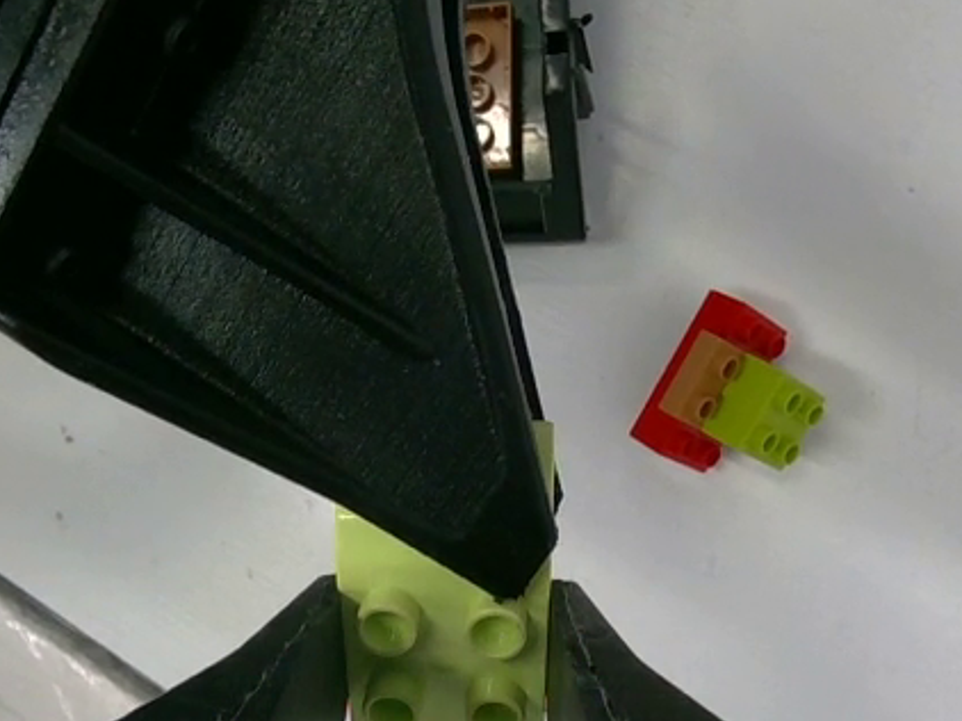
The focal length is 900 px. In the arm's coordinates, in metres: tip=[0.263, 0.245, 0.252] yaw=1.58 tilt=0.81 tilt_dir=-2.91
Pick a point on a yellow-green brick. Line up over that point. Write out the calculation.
Yellow-green brick: at (443, 665)
Spot straight below the gripper: (448, 599)
Gap right in the picture: about 0.003 m
Gap up in the picture: about -0.007 m
Picture right, in the arm's axes = (cos(yaw), sin(yaw)) = (cos(1.58), sin(1.58)) = (-0.009, 1.000)
Picture up, in the arm's axes = (-sin(yaw), cos(yaw)) = (-1.000, -0.009)
Move = gap right * picture right + gap up * picture up = 0.003 * (-0.009, 1.000) + (-0.007) * (-1.000, -0.009) = (0.007, 0.003) m
Goal = tip + move = (0.263, 0.245) + (0.007, 0.003) = (0.270, 0.248) m
Length of the move = sqrt(0.007^2 + 0.003^2) = 0.008 m
Lined up before the move (within 0.02 m)? 0.008 < 0.02, so yes
